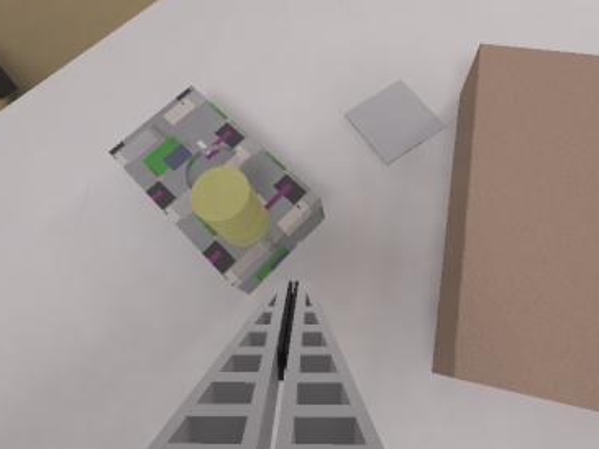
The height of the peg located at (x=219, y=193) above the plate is 5.1 cm.
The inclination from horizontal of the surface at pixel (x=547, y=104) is 0°.
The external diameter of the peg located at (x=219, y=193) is 3.3 cm.
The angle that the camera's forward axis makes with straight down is 20°.
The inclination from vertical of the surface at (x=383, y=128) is 90°.
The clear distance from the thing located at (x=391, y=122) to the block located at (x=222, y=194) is 6.8 cm.
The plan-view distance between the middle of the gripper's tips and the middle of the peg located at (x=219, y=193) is 8.4 cm.
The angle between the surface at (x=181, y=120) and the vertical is 90°.
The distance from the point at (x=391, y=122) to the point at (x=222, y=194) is 17.4 cm.
